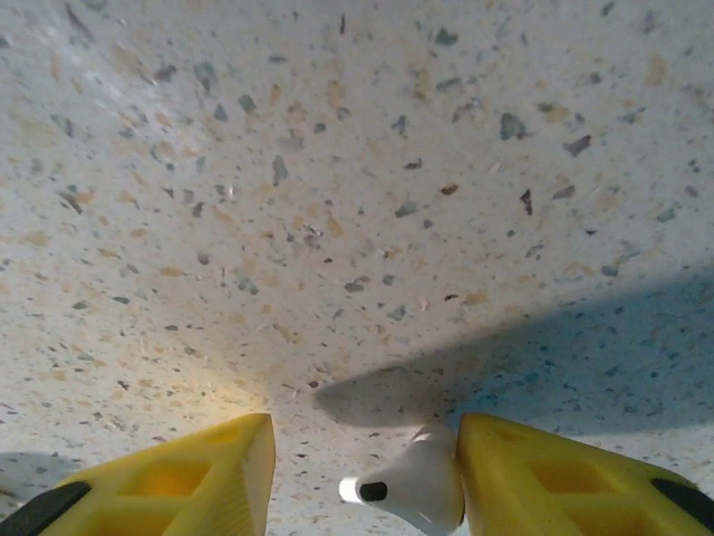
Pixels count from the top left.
How far does the camera sit from the spot at (5,180)? Reply in plain English.
The camera sees the spot at (5,180) at a depth of 6.4cm.

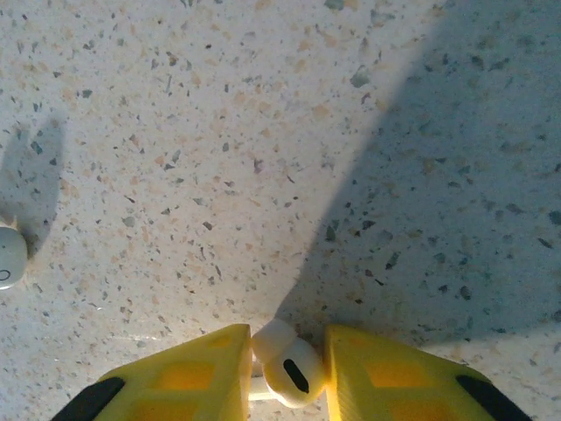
How far does the camera sit from the spot at (438,199)? Reply in plain English.
The camera sees the spot at (438,199) at a depth of 7.7cm.

